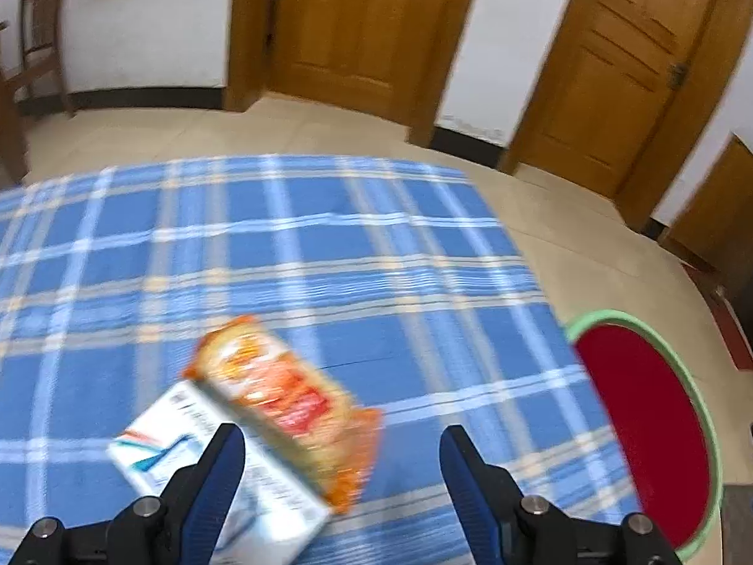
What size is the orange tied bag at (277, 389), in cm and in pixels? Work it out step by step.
Actual span ≈ 10.0 cm
Endpoints: (212, 331), (369, 472)
Span in the image = √((369 − 212)² + (472 − 331)²) = 211 px
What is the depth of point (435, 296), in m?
0.243
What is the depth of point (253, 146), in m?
1.369
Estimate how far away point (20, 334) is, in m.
0.174
